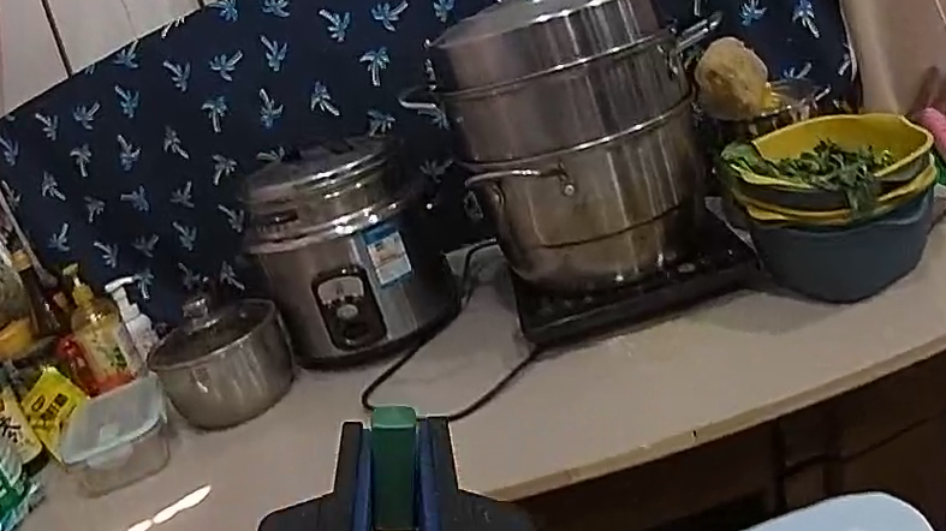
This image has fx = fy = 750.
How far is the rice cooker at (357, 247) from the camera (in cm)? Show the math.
Real size: about 20.9 cm
Edges: (268, 281), (420, 225)
Size in the image = sqrt((420 - 268)^2 + (281 - 225)^2) = 162 px
Distance from the camera = focal length * real size / size in the image = 750 * 20.9 / 162 = 96.8 cm
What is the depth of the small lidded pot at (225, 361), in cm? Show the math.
Real size: about 18.0 cm
Edges: (162, 388), (284, 328)
Size in the image = sqrt((284 - 162)^2 + (388 - 328)^2) = 136 px
Distance from the camera = focal length * real size / size in the image = 750 * 18.0 / 136 = 99.3 cm
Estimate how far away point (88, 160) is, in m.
1.205
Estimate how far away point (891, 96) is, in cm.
91.0
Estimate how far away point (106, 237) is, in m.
1.278
